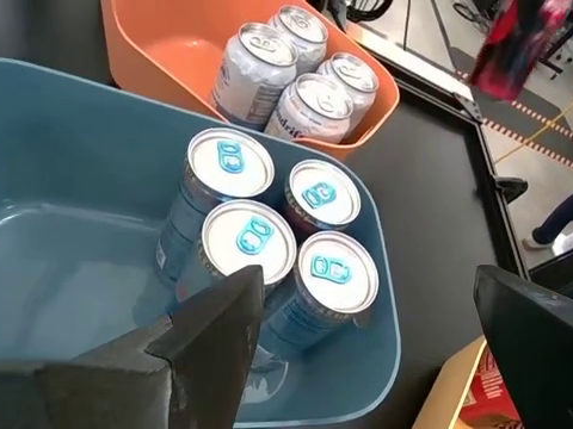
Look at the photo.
- the red soda can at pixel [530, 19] distance from fingertips (inches): 16.1
